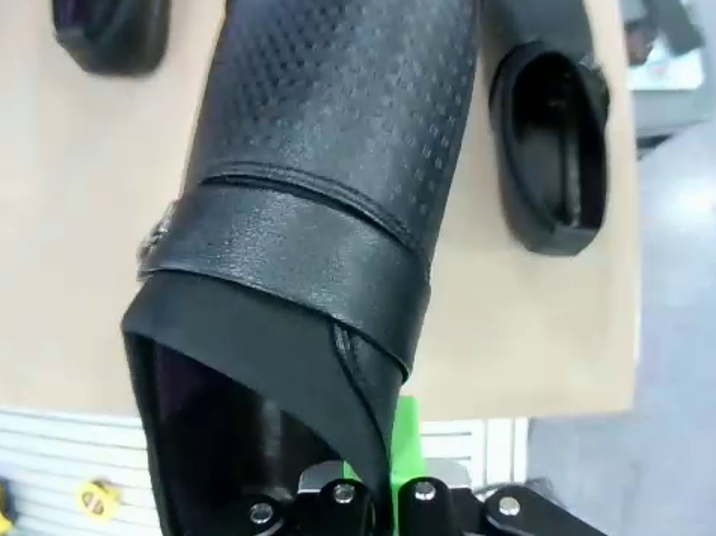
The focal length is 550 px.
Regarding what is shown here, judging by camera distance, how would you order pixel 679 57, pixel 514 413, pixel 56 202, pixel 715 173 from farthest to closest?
pixel 715 173 > pixel 679 57 > pixel 56 202 > pixel 514 413

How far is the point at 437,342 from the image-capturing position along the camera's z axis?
0.415 metres

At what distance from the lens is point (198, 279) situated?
10.4 cm

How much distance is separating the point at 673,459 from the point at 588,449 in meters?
0.275

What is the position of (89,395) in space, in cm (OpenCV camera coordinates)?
(-25.9, 12.1, 47.3)

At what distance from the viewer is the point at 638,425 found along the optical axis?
1.300 m

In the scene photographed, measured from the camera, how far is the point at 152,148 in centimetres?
42.8

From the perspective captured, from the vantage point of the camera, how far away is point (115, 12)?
34.0 centimetres

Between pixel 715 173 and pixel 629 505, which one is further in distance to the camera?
pixel 629 505

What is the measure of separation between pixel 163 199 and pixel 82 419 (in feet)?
1.272

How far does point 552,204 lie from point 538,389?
0.149 metres

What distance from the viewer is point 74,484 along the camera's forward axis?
66.5 cm

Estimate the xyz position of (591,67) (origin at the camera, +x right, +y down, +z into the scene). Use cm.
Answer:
(13.8, -12.1, 29.1)

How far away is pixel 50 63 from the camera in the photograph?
0.432 m

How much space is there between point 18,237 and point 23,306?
0.069m

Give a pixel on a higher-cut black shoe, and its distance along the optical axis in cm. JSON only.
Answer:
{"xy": [333, 130], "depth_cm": 10.8}

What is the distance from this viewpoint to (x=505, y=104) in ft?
0.981

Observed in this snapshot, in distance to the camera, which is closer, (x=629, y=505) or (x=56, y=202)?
(x=56, y=202)
